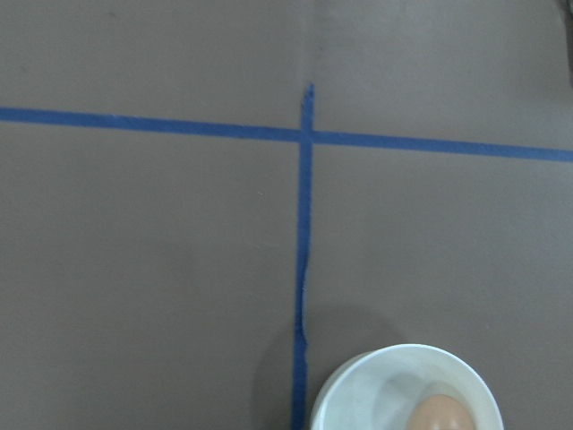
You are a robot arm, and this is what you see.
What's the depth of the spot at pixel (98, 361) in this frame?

26.4 cm.

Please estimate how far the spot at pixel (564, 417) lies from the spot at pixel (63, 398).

35.4 cm.

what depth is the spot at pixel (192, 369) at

27.3 cm.

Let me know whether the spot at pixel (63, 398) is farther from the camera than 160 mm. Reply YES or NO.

YES.

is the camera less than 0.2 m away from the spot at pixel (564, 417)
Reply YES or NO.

NO.

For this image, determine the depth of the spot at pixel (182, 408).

26.9 cm.

